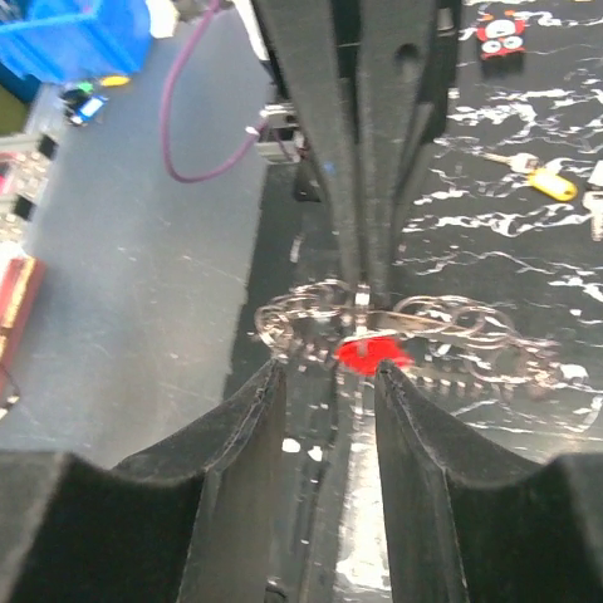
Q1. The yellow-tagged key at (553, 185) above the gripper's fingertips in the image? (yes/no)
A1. yes

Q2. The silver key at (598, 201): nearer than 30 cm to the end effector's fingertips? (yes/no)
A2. no

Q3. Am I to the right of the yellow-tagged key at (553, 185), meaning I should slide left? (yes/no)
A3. no

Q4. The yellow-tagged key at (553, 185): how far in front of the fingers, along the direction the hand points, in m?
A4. 0.34 m

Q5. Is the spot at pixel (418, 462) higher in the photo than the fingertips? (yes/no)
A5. no

